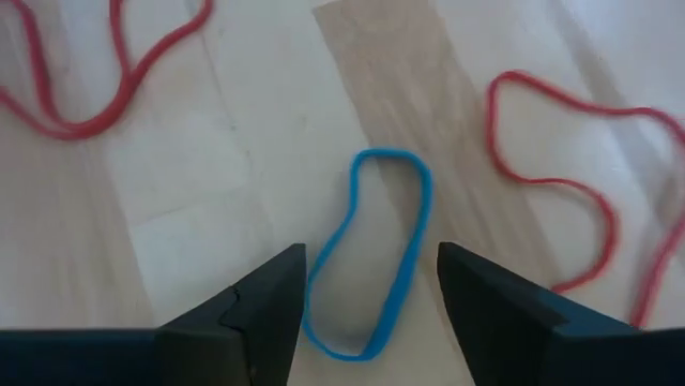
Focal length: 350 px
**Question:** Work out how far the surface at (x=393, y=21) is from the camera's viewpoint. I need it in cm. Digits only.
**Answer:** 13.2

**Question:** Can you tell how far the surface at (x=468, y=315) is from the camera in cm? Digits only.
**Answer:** 8.6

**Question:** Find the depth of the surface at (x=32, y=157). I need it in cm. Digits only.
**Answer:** 11.5

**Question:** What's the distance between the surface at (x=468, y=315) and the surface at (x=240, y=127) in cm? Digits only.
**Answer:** 9.3

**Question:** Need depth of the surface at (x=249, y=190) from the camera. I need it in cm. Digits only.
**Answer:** 11.8

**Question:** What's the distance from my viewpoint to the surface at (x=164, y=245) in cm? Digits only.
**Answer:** 11.4

